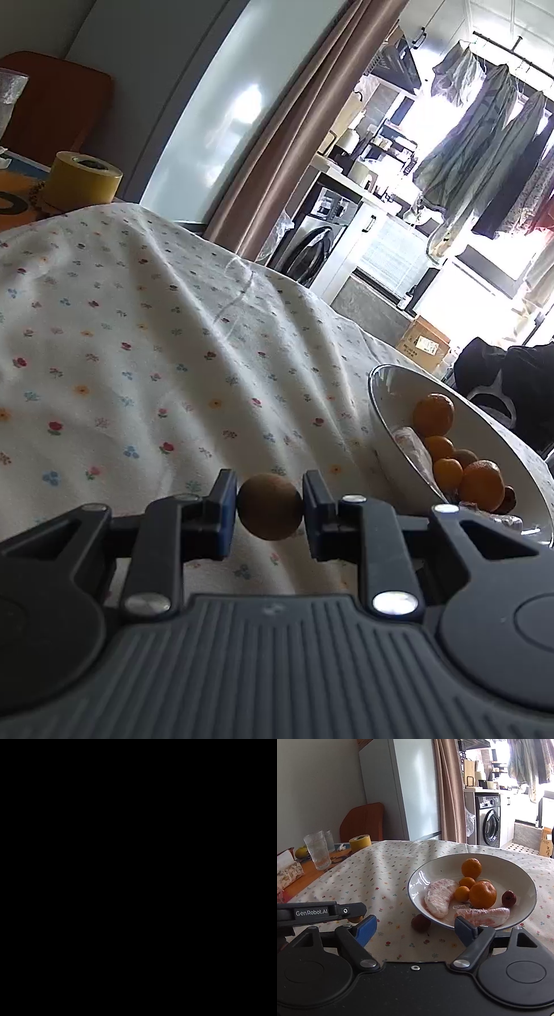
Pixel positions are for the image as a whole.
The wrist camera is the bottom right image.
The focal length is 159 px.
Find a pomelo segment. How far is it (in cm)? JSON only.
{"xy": [439, 897], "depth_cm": 22.9}
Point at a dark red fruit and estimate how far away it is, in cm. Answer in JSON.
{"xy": [509, 899], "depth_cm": 20.2}
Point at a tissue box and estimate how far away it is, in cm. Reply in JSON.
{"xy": [284, 873], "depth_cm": 38.7}
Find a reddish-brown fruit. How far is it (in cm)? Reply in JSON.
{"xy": [420, 923], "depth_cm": 20.2}
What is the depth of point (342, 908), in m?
0.16
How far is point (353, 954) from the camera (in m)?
0.06
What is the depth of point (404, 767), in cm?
81.6
